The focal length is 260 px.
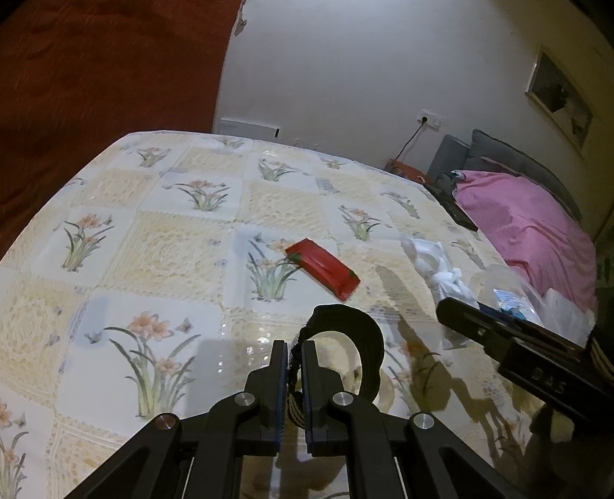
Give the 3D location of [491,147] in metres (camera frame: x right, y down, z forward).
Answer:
(1.242, -0.730, 1.356)

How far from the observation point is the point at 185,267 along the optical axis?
0.654ft

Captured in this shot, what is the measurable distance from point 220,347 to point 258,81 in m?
1.758

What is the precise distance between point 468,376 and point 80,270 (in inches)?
14.50

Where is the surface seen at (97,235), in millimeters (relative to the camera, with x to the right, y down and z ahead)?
(-200, -21, 193)

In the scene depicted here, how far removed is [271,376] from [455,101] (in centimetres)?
204.6

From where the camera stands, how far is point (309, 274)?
0.775ft

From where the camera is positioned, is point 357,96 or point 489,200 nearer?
point 489,200

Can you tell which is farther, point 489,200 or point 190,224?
point 489,200

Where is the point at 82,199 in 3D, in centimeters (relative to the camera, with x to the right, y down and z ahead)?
(-26.2, -6.9, 22.2)

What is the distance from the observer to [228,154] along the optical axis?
0.388 meters

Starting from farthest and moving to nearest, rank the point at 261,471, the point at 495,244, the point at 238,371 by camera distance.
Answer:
the point at 495,244 > the point at 238,371 > the point at 261,471

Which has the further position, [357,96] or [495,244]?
[357,96]

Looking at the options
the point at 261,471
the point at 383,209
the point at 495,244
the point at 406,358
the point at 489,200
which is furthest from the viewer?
the point at 489,200

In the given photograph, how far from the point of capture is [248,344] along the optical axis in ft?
0.545

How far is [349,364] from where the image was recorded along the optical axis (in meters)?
0.175

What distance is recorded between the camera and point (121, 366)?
0.400 feet

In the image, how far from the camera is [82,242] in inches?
7.11

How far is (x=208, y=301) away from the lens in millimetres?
182

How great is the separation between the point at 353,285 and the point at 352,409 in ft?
0.559

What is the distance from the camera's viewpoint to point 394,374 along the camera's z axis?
0.180 metres

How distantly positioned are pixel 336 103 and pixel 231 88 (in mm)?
697

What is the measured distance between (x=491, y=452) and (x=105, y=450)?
0.296 m
